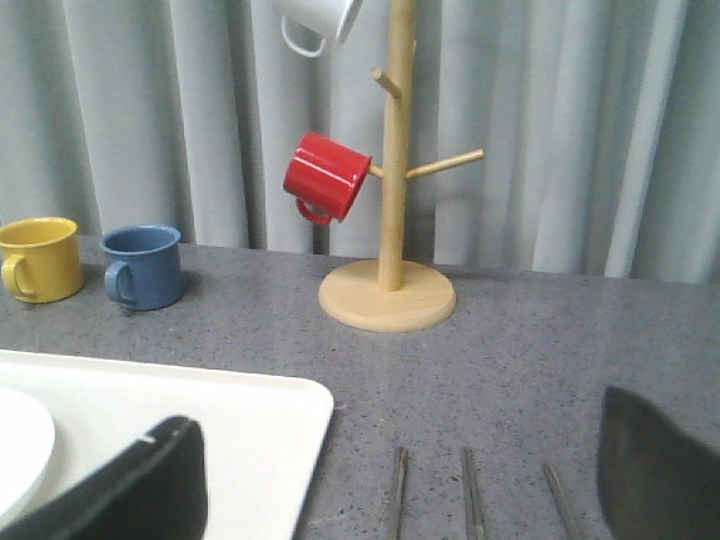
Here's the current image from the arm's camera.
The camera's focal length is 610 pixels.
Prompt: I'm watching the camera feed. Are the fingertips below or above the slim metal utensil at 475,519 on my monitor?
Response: Above

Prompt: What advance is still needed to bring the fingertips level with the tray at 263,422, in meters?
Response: 0.313 m

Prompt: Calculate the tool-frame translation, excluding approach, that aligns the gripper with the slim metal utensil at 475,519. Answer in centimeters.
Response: Right 4.8 cm; down 21.4 cm

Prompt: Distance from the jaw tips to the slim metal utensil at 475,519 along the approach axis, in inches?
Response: 9.0 in

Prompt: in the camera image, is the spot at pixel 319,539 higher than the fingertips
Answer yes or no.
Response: No

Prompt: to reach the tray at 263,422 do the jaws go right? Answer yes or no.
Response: No

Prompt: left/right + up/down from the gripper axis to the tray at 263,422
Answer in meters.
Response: Left 0.107 m; down 0.196 m

